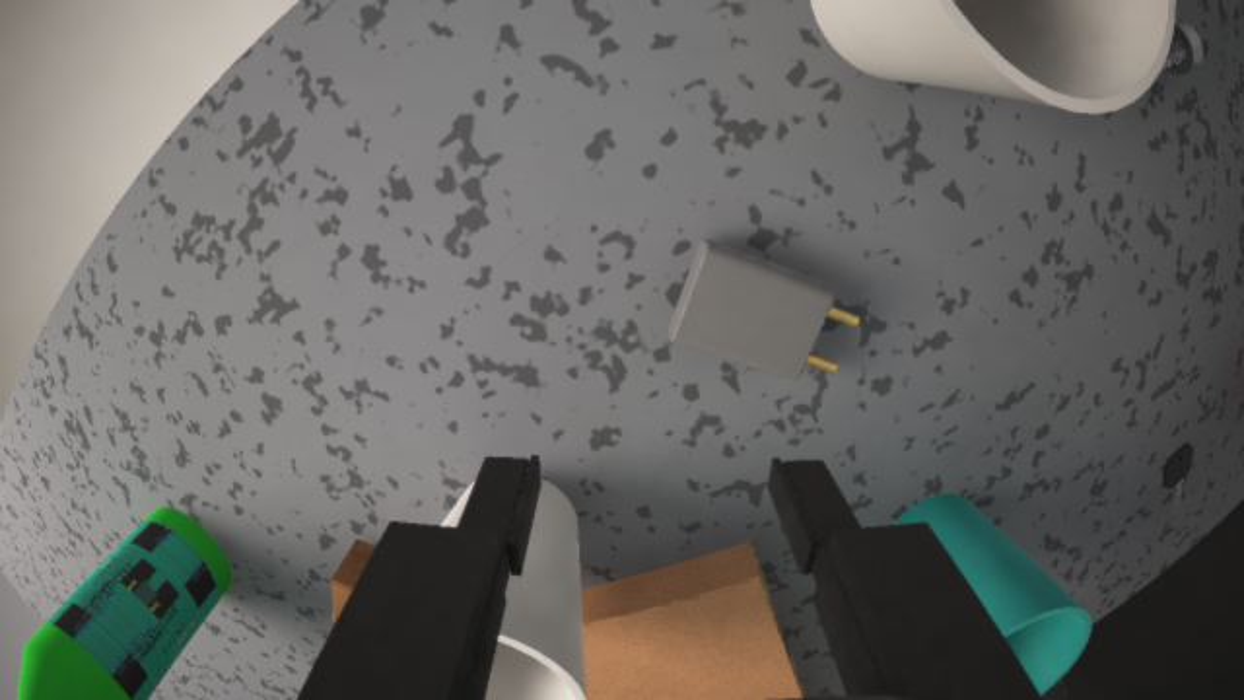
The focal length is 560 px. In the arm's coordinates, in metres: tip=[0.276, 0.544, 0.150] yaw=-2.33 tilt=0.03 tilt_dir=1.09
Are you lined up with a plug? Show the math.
Plug: pixel (755, 312)
Spot straight below the gripper: (651, 366)
Gap right in the picture ≈ 0.033 m
Gap up in the picture ≈ 0.026 m
Picture right, in the arm's axes = (cos(yaw), sin(yaw)) = (cos(-2.33), sin(-2.33)) = (-0.688, -0.725)
Picture up, in the arm's axes = (-sin(yaw), cos(yaw)) = (0.725, -0.688)
Move = gap right × picture right + gap up × picture up = 0.033 × (-0.688, -0.725) + 0.026 × (0.725, -0.688) = (-0.004, -0.042) m
Target = tip + move = (0.276, 0.544) + (-0.004, -0.042) = (0.272, 0.502) m
Length of the move = √((-0.004)² + (-0.042)²) = 0.042 m
Lined up (within 0.02 m)? 0.042 ≥ 0.02, so no
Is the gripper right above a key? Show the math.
Key: pixel (1178, 471)
Spot straight below the gripper: (651, 366)
Gap right in the picture ≈ 0.333 m
Gap up in the picture ≈ -0.065 m
Picture right, in the arm's axes = (cos(yaw), sin(yaw)) = (cos(-2.33), sin(-2.33)) = (-0.688, -0.725)
Picture up, in the arm's axes = (-sin(yaw), cos(yaw)) = (0.725, -0.688)
Move = gap right × picture right + gap up × picture up = 0.333 × (-0.688, -0.725) + (-0.065) × (0.725, -0.688) = (-0.276, -0.197) m
Target = tip + move = (0.276, 0.544) + (-0.276, -0.197) = (0.000, 0.347) m
Length of the move = √((-0.276)² + (-0.197)²) = 0.339 m
Lined up (within 0.02 m)? 0.339 ≥ 0.02, so no
